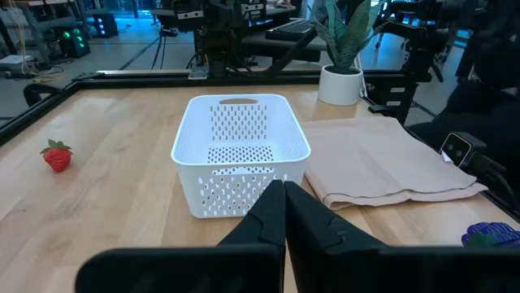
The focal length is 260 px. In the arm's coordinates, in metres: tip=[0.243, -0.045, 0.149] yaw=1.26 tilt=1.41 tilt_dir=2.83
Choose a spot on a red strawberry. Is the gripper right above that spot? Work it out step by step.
Red strawberry: at (57, 153)
Where the gripper would land: below the image
Gap right in the image: about -0.297 m
Gap up in the image: about 0.229 m
Image right, in the arm's axes = (cos(yaw), sin(yaw)) = (cos(1.26), sin(1.26)) = (0.306, 0.952)
Image up, in the arm's axes = (-sin(yaw), cos(yaw)) = (-0.952, 0.306)
Move = gap right * image right + gap up * image up = -0.297 * (0.306, 0.952) + 0.229 * (-0.952, 0.306) = (-0.309, -0.213) m
Goal = tip + move = (0.243, -0.045) + (-0.309, -0.213) = (-0.066, -0.258) m
Length of the move = sqrt((-0.309)^2 + (-0.213)^2) = 0.375 m
Lined up (within 0.02 m)? 0.375 >= 0.02, so no
